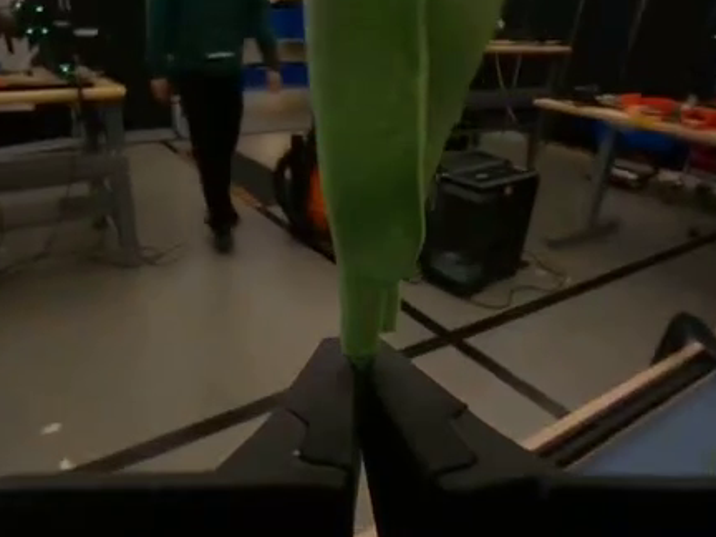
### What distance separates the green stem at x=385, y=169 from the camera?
approximately 0.08 metres

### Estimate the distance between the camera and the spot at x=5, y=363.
approximately 1.90 metres

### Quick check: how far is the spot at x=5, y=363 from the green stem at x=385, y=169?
approximately 2.28 metres

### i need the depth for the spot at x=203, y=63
approximately 2.28 metres

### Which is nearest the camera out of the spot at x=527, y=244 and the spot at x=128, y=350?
the spot at x=128, y=350

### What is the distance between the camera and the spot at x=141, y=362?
approximately 1.98 metres

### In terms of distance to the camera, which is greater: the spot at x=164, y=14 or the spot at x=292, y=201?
the spot at x=292, y=201

